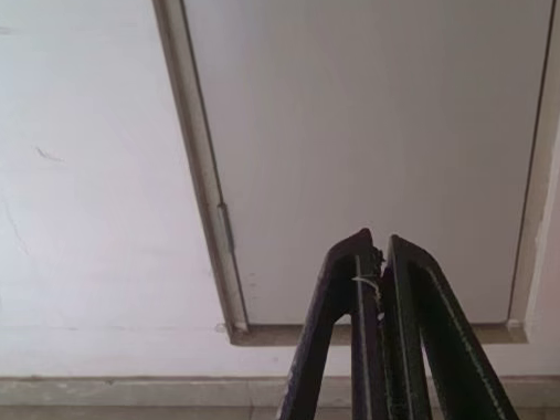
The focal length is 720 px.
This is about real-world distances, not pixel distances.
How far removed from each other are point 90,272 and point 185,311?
187 mm

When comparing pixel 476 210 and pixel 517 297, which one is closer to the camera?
pixel 476 210

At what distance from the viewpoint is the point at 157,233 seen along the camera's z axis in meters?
1.26

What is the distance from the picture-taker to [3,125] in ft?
3.81

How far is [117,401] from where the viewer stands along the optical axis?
5.035 feet

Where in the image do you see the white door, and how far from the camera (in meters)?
(370, 106), 1.099 meters

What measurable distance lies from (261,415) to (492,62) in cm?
84.9

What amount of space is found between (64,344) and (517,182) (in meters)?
0.93

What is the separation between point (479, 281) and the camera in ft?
4.20

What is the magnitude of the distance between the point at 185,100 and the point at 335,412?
2.389 ft

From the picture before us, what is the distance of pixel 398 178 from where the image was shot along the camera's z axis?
116.8cm

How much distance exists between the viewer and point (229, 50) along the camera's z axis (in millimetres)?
1070

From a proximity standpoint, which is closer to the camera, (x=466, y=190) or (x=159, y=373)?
(x=466, y=190)

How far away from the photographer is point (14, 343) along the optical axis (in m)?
1.48

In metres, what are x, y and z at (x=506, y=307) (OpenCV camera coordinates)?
(0.425, 0.181, 1.309)

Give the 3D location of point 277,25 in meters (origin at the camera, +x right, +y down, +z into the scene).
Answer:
(0.001, -0.255, 1.041)

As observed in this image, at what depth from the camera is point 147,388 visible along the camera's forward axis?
1.50 metres
